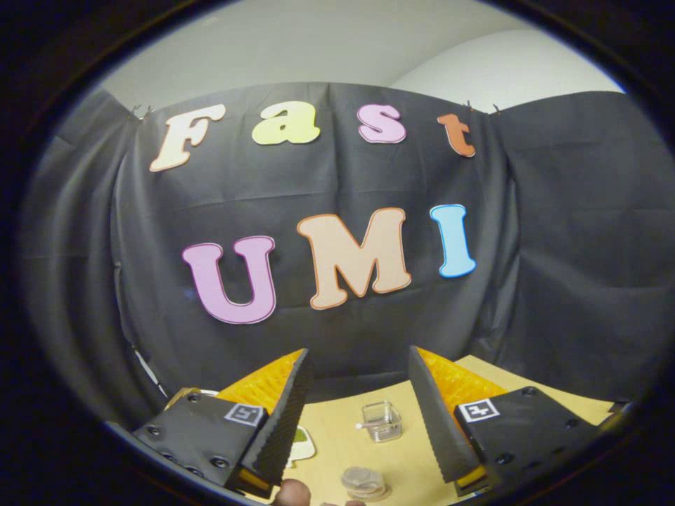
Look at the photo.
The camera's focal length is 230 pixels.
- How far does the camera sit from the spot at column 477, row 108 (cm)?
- That's 115.8 cm.
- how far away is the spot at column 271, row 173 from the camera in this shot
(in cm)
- Estimated at 68.0 cm.
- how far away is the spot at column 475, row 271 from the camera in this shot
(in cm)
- Somewhere near 82.9 cm.
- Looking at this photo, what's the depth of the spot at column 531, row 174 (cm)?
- Estimated at 85.6 cm.
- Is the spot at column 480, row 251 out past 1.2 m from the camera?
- Nope.
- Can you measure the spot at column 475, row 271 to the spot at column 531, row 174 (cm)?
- About 76.3 cm.
